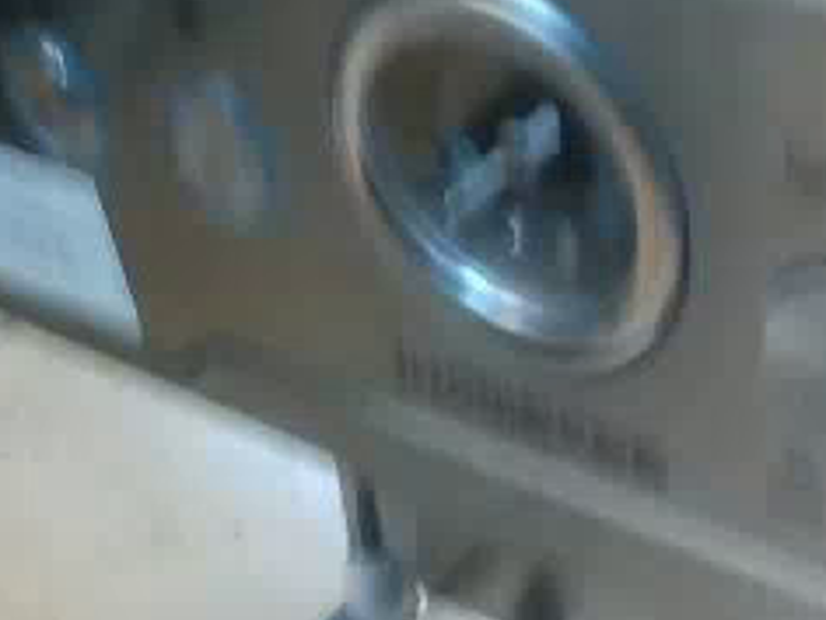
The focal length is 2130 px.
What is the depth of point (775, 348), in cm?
21.2
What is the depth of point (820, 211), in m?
0.197
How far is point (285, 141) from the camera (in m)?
0.250
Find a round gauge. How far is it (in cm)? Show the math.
Location: (495, 152)
Edge pixels: (387, 1), (645, 346)
Size in the image = √((645 - 387)² + (346 - 1)²) = 431 px
True size ≈ 4.5 cm
Distance from the camera = focal length · true size / size in the image = 2130 · 4.5 / 431 = 22.2 cm
